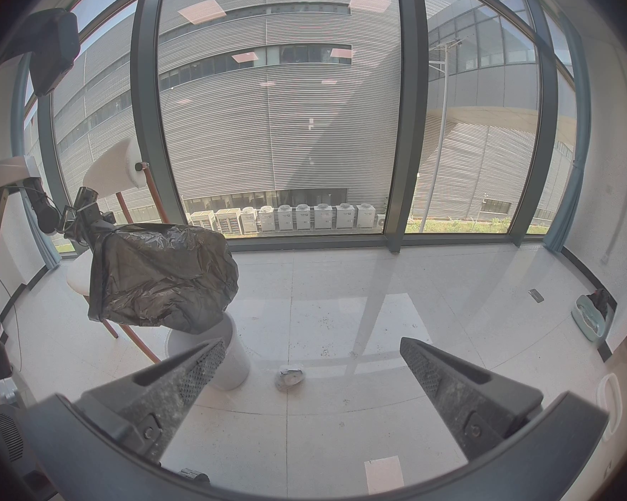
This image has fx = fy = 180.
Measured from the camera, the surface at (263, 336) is 69.6 centimetres away.
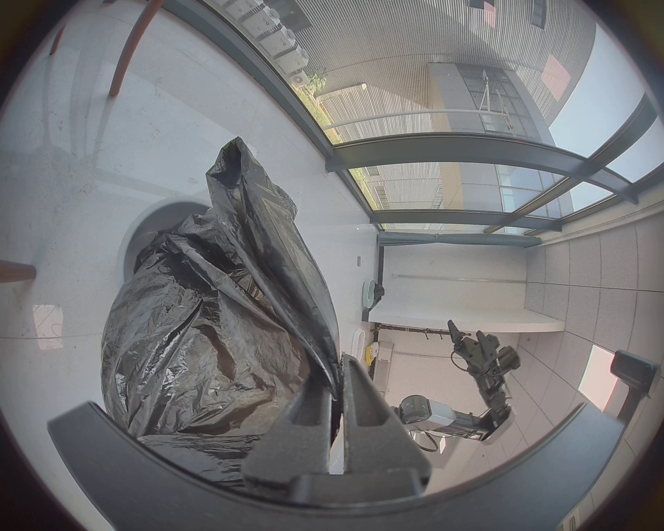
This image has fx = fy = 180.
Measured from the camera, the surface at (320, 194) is 109.1 centimetres away.
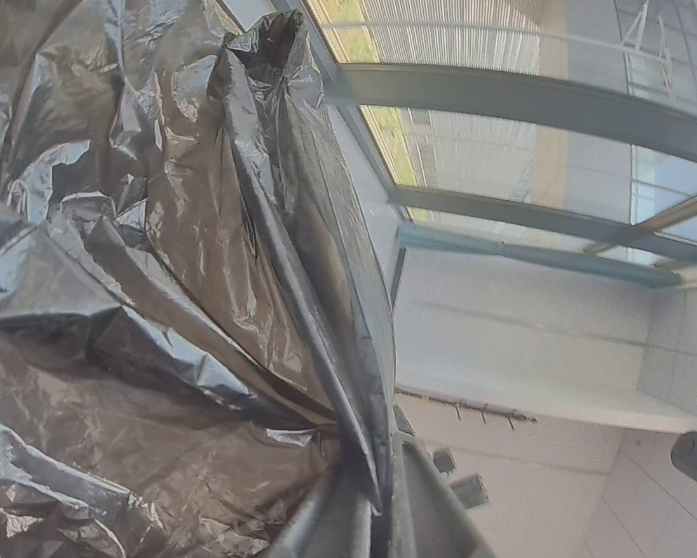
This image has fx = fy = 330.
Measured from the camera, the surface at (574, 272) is 300.7 centimetres away.
